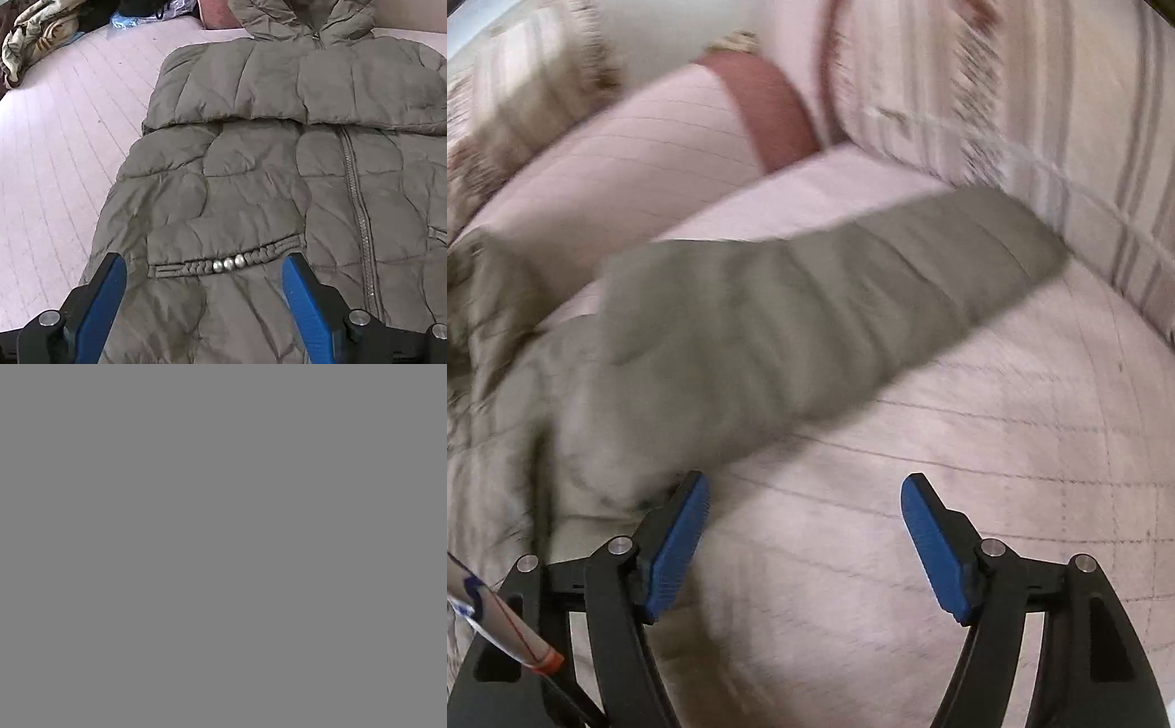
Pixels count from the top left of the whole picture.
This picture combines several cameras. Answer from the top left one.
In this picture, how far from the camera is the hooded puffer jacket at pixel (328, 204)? around 0.255 meters
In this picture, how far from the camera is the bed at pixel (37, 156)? around 0.431 meters
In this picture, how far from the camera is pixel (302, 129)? around 0.331 meters
